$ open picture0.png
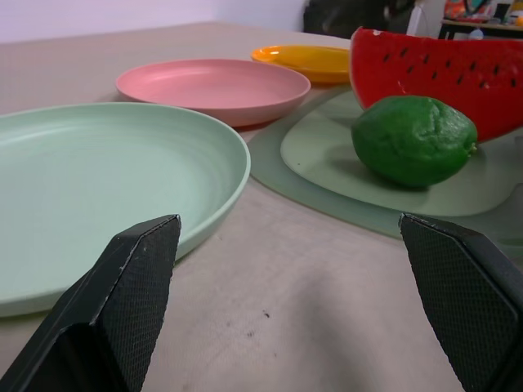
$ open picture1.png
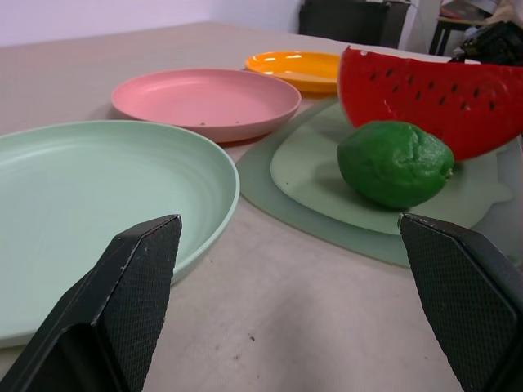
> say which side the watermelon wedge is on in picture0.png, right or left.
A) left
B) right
B)
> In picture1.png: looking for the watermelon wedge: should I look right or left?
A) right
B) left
A)
